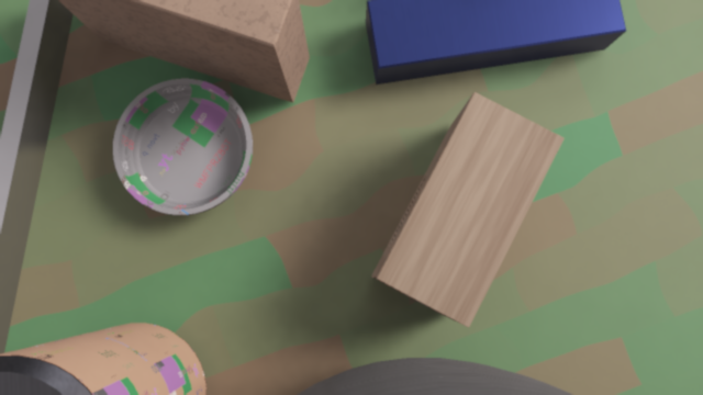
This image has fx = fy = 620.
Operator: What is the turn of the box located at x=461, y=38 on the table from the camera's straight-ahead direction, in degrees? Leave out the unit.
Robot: 79
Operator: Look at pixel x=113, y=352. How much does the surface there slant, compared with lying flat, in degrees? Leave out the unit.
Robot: 90
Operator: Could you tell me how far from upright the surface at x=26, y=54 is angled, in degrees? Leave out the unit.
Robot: 90
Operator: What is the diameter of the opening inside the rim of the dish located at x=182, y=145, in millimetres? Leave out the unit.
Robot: 60
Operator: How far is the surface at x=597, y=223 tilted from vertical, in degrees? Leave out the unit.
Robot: 90
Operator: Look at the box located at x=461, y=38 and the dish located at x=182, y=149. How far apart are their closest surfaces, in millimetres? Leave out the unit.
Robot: 66
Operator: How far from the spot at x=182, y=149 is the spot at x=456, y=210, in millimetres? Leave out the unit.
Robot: 140
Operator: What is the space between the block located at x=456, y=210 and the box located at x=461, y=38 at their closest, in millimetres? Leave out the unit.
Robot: 26
